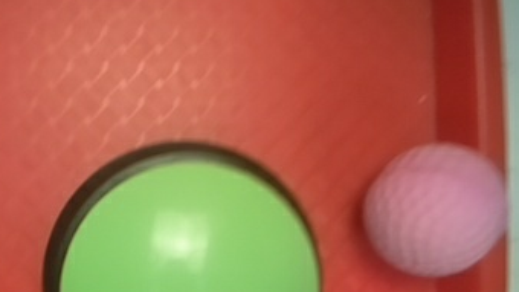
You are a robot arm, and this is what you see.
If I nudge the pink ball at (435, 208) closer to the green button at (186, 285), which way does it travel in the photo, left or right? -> left
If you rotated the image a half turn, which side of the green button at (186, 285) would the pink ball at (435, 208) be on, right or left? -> left
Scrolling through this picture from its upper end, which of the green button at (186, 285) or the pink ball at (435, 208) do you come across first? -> the pink ball
